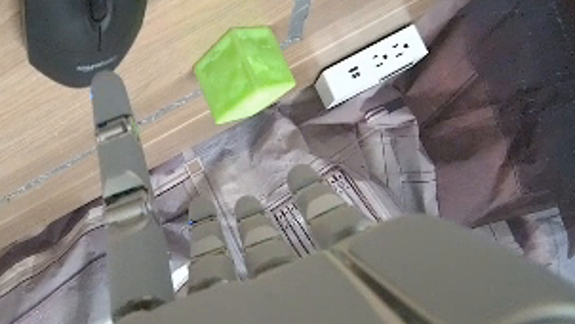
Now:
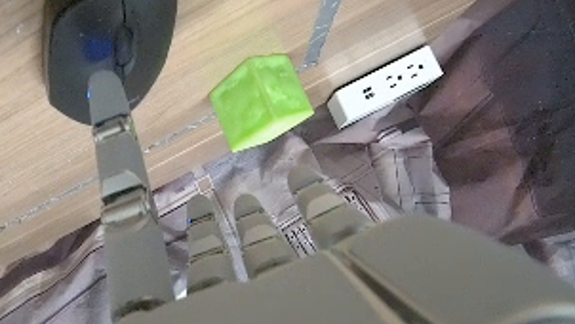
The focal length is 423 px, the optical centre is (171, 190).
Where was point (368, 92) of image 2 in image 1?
[354, 71]
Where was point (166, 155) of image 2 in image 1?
[155, 133]
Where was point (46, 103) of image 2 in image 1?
[28, 67]
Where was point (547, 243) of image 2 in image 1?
[529, 219]
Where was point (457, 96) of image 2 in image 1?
[443, 76]
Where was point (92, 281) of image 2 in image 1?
[84, 263]
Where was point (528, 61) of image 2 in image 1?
[511, 40]
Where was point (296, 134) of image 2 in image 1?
[284, 114]
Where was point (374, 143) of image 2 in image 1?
[361, 123]
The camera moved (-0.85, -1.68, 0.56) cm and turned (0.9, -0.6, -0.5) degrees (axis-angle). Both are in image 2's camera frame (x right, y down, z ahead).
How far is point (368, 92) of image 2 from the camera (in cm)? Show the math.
Same point in image 1: (354, 71)
Lens distortion: small, but non-square pixels can throw off triangulation
Estimated depth ≈ 59.9 cm
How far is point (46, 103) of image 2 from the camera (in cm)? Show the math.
Same point in image 1: (28, 67)
Lens distortion: small, but non-square pixels can throw off triangulation
Estimated depth ≈ 25.2 cm
